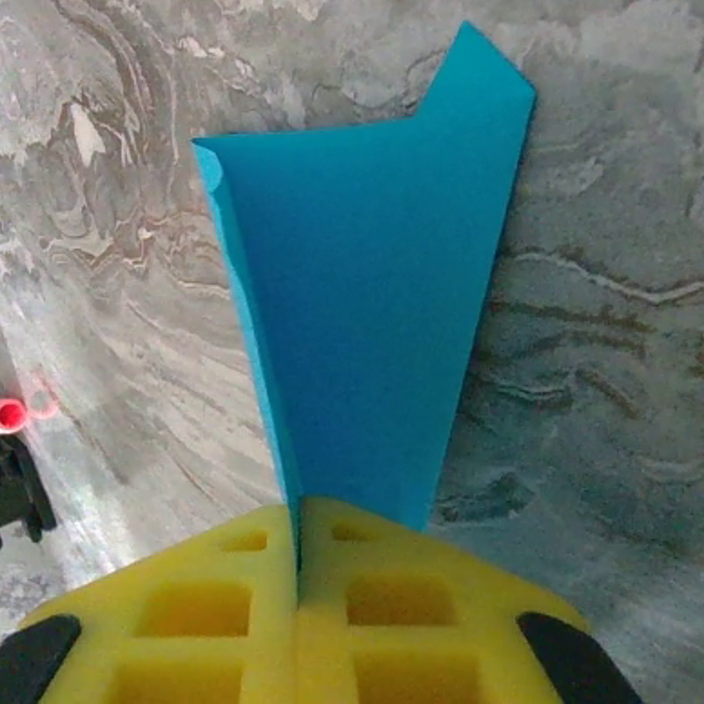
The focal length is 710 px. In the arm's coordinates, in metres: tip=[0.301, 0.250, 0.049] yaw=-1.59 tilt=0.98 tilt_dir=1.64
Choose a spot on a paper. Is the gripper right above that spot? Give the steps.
Paper: at (371, 287)
Going straight down, the gripper lands at: (399, 480)
Error right in the picture: about -0.004 m
Error up in the picture: about 0.033 m
Picture right, in the arm's axes = (cos(yaw), sin(yaw)) = (cos(-1.59), sin(-1.59)) = (-0.019, -1.000)
Picture up, in the arm's axes = (-sin(yaw), cos(yaw)) = (1.000, -0.019)
Move = error right * picture right + error up * picture up = -0.004 * (-0.019, -1.000) + 0.033 * (1.000, -0.019) = (0.033, 0.003) m
Target = tip + move = (0.301, 0.250) + (0.033, 0.003) = (0.334, 0.253) m
Distance to move = sqrt(0.033^2 + 0.003^2) = 0.033 m
Lined up (within 0.02 m)? 0.033 >= 0.02, so no
